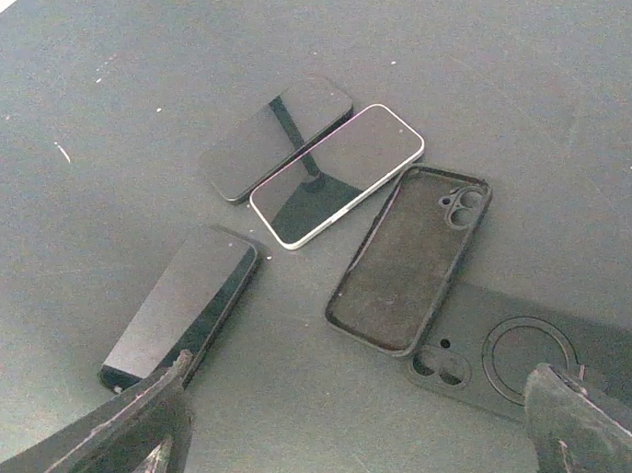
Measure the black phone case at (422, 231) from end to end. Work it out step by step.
True span ≈ 15.2 cm
Edges: (364, 341), (454, 172)
Apparent span = √((454 - 364)² + (341 - 172)²) = 191 px
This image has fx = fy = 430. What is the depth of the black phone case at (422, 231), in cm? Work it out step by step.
Distance from the camera = focal length × true span / apparent span = 430 × 15.2 / 191 = 34.2 cm
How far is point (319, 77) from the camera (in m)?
0.42
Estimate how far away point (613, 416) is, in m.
0.07
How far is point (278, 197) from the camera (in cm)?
36.4
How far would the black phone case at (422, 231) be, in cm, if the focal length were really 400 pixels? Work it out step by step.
Distance from the camera = focal length × true span / apparent span = 400 × 15.2 / 191 = 31.8 cm
